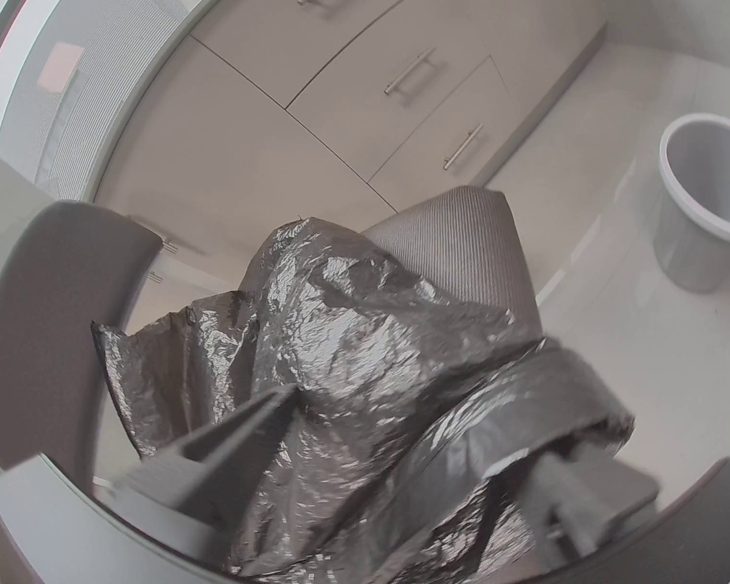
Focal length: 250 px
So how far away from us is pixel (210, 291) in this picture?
The estimated depth of pixel (210, 291) from the camera is 35.1cm.
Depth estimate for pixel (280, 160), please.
Looking through the camera, pixel (280, 160) is about 41.4cm away.
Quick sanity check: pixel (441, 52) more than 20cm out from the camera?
yes
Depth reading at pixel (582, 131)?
The picture puts pixel (582, 131) at a depth of 48.6cm.
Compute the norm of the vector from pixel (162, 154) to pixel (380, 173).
Measured point to point, pixel (162, 154) and pixel (380, 173) are 43.3cm apart.
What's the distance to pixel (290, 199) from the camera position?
Looking through the camera, pixel (290, 199) is about 46.8cm away.
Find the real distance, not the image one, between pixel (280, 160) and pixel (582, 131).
The estimated distance from pixel (582, 131) to pixel (280, 160) is 84.7cm.
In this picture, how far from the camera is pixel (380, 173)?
Along the camera's viewing axis, pixel (380, 173) is 50.3cm out.
